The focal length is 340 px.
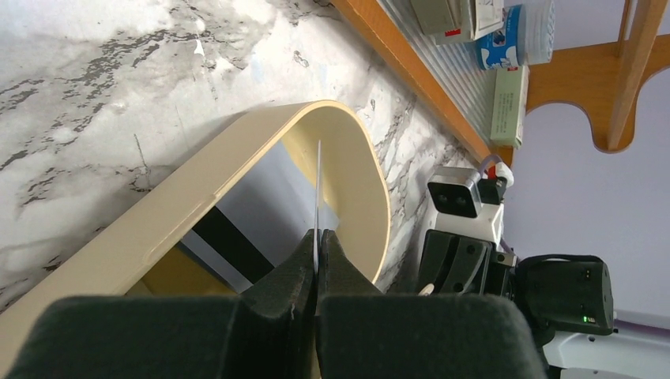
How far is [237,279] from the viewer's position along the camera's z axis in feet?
0.48

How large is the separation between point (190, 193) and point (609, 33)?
0.59 meters

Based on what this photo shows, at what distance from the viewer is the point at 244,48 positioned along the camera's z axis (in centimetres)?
15.5

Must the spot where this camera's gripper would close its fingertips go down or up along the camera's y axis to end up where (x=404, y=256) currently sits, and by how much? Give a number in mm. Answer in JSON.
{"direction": "down", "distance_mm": 39}

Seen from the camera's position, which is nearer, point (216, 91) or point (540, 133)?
point (216, 91)

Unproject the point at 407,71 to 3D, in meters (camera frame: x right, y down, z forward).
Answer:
(0.048, -0.085, 0.238)

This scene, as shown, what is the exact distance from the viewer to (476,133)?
1.289 feet

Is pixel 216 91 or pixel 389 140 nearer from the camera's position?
pixel 216 91

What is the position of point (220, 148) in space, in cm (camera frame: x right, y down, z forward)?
(-4.2, -1.6, 12.2)

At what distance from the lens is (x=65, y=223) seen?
106 millimetres

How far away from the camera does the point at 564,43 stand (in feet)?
1.61

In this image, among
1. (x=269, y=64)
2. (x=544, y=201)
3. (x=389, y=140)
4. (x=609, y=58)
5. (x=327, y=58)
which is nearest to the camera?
(x=269, y=64)

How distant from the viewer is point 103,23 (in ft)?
0.36

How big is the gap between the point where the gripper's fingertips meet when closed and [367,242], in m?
0.05

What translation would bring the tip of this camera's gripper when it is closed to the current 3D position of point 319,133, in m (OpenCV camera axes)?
(-0.002, -0.049, 0.021)

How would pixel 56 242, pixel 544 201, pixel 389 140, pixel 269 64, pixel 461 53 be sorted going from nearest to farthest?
1. pixel 56 242
2. pixel 269 64
3. pixel 389 140
4. pixel 461 53
5. pixel 544 201

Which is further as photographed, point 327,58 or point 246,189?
point 327,58

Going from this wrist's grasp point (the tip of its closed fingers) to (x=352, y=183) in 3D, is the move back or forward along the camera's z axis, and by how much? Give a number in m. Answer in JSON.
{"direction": "forward", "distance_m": 0.038}

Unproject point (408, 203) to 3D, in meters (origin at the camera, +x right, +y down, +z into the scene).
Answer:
(0.063, 0.009, 0.312)

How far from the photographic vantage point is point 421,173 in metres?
0.33

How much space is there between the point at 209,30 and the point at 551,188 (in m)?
0.54

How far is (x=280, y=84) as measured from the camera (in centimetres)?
17.5

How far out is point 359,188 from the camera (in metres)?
0.19

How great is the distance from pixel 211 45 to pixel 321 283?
0.367 feet

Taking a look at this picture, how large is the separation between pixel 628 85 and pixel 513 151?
0.22 m

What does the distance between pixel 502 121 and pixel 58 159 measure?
0.47 meters

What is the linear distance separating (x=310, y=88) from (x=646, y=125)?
1.652 ft
